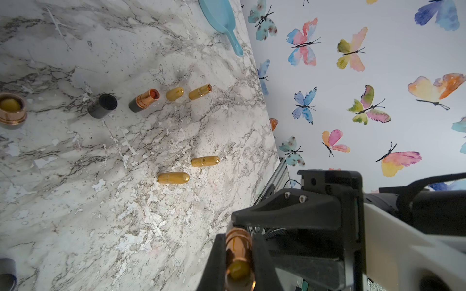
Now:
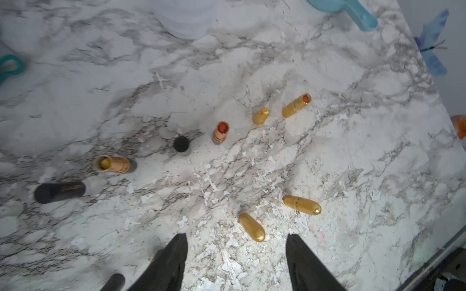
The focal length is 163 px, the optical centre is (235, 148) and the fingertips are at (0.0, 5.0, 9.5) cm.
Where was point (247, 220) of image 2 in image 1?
[169, 174]
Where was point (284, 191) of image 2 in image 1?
[192, 155]
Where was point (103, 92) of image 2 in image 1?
out of view
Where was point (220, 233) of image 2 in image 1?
[141, 192]
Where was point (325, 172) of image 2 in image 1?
[216, 143]
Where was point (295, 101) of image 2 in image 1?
[201, 88]
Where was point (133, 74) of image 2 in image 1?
out of view
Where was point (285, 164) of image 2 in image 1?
[191, 135]
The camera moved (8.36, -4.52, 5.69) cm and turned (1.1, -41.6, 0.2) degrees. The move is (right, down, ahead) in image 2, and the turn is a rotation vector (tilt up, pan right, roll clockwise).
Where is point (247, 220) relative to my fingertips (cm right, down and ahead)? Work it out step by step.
Same point in image 1: (169, 174)
Lens distortion: small
Corrected for the turn = (169, 174) rotated by (-1.1, 41.6, -0.2) degrees = (293, 177)
Disparity in x = 293 - 247 = 46 px
Pixels from centre = 293 - 235 = 58 px
Depth = (focal length * move right - pixels from centre * move ahead) / disparity = (163 * 8.36 - 58 * 5.69) / 46 = (1362.68 - 330.02) / 46 = 1032.66 / 46 = 22.4 cm
Right of the camera ~ 1.6 cm
Down from the camera ~ 9.3 cm
Offset = (right, down, depth) - fingertips = (1.6, 9.3, 22.4) - (0.0, 5.0, 9.5) = (1.6, 4.3, 12.9) cm
Is that point where the fingertips would close? no
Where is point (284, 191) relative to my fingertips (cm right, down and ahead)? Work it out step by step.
Same point in image 1: (192, 155)
Lens distortion: small
Corrected for the turn = (192, 155) rotated by (-1.1, 41.6, -0.2) degrees = (317, 159)
Disparity in x = 317 - 284 = 33 px
Pixels from centre = 317 - 235 = 82 px
Depth = (focal length * move right - pixels from centre * move ahead) / disparity = (163 * 8.36 - 82 * 5.69) / 33 = (1362.68 - 466.58) / 33 = 896.1 / 33 = 27.2 cm
Right of the camera ~ 8.2 cm
Down from the camera ~ 6.7 cm
Offset = (right, down, depth) - fingertips = (8.2, 6.7, 27.2) - (0.0, 5.0, 9.5) = (8.2, 1.7, 17.7) cm
Is that point where the fingertips would close? no
